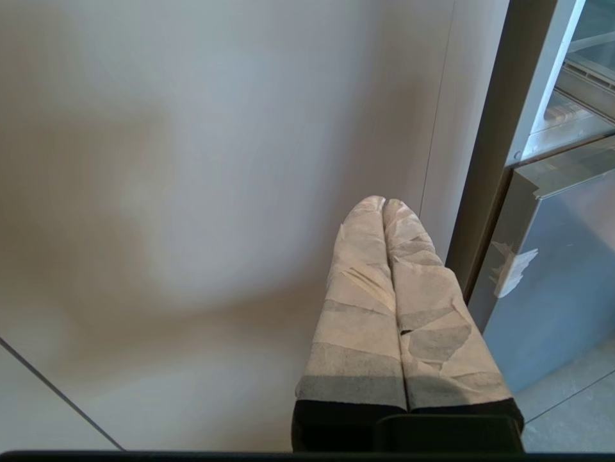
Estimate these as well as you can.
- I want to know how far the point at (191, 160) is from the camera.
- 35.6cm
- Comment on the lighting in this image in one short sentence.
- The lighting is soft and uneven, with blurry shadows across the pale surface.
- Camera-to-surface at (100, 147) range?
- 32.1cm
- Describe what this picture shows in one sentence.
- A gripper with two fingers wrapped in beige tape points toward a plain pale surface, with a grey panel and a metal-framed structure with a clear section on the right.
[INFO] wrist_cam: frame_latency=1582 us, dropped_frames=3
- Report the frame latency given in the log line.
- The frame latency is 1582 us.
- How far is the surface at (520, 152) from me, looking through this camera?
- 50.4cm
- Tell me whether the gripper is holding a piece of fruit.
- No, it isn't.
